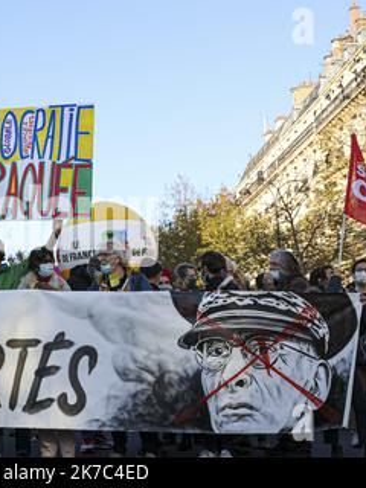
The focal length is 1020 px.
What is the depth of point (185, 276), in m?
11.164
